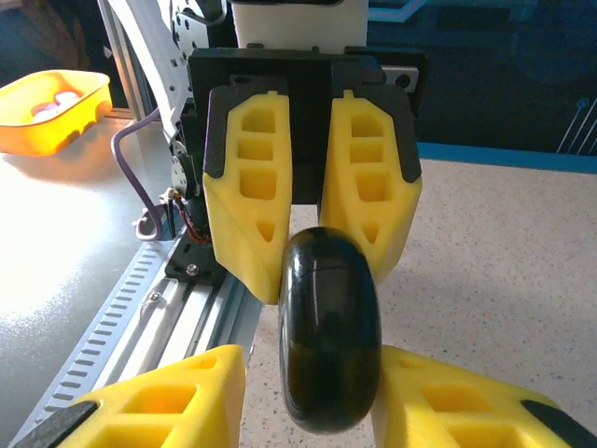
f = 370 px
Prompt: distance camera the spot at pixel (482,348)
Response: 14 in

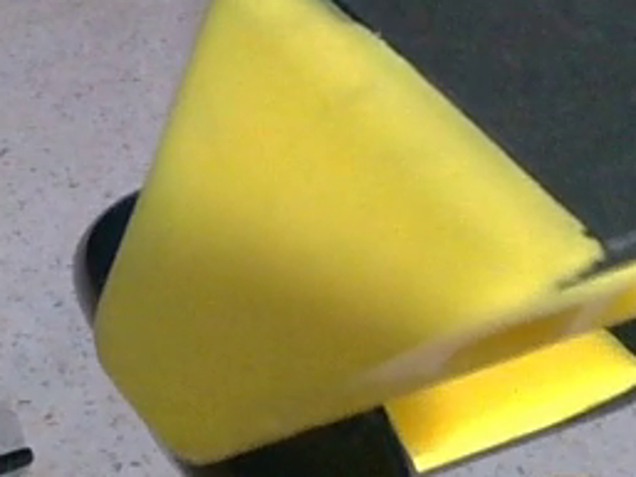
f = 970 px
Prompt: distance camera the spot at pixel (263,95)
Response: 3 in

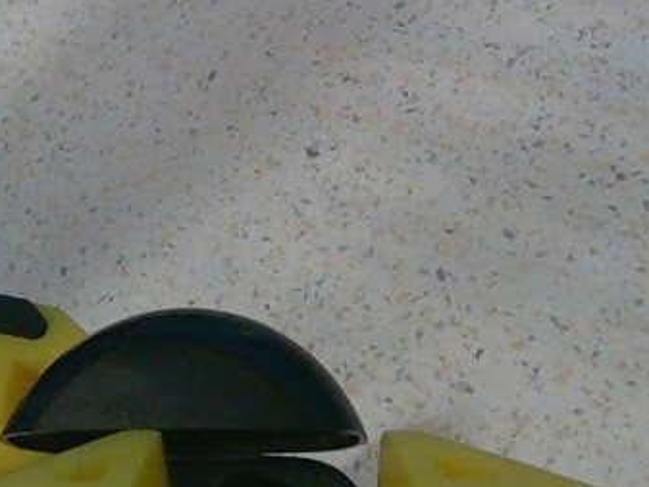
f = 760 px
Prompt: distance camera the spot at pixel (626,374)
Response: 9 in

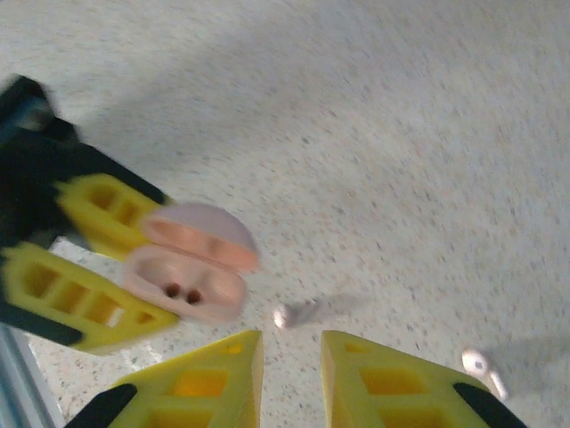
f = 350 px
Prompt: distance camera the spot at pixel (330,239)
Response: 10 in

